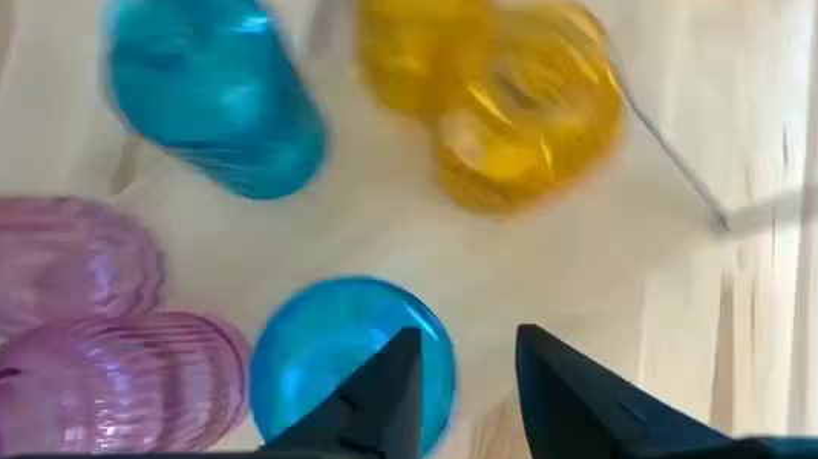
Q: Measuring distance in pixels from the image's bottom edge, which of the pink vase seen at (101, 384) or the blue vase seen at (207, 92) is closer?
A: The pink vase.
Q: From the camera's view, does the blue vase seen at (207, 92) add to the count of things on the gripper's right side?
A: No.
